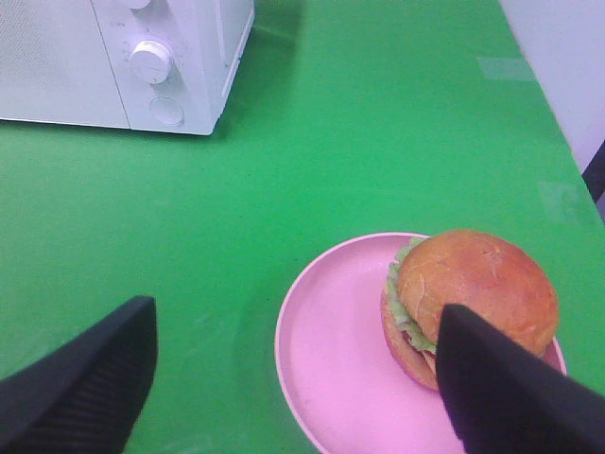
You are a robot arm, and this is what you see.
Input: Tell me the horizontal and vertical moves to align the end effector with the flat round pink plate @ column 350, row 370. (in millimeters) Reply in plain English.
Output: 41 mm to the right and 174 mm down in the tool frame.
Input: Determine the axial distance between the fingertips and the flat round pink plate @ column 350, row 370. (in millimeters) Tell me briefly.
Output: I'd say 196 mm.
